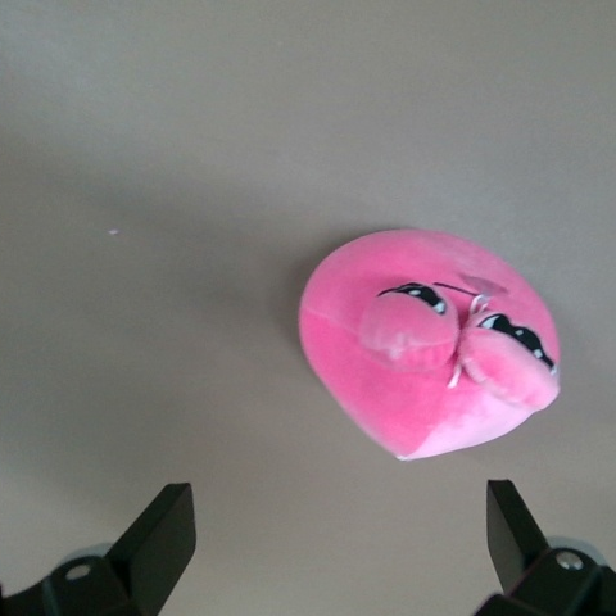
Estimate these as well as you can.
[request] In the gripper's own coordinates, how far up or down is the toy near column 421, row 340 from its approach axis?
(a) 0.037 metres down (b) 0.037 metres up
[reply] (b) 0.037 metres up
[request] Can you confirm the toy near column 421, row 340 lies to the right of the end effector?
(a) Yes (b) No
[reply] (a) Yes
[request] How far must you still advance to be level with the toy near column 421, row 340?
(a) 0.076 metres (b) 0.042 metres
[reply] (a) 0.076 metres
